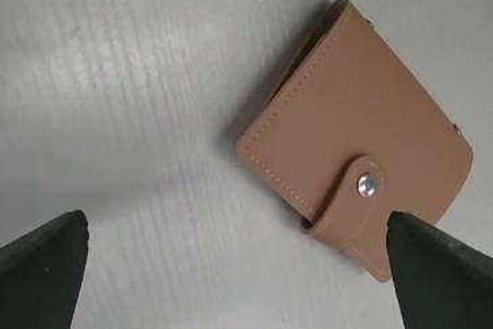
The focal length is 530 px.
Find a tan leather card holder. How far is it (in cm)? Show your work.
Pixel: (351, 141)
Edge pixels: (300, 213), (414, 79)
Size in the image = sqrt((414 - 300)^2 + (213 - 79)^2) = 176 px
Actual size: about 7.5 cm
Depth = focal length * actual size / size in the image = 530 * 7.5 / 176 = 22.6 cm
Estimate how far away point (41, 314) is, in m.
0.12
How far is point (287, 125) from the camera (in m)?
0.20
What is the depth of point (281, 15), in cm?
20.6
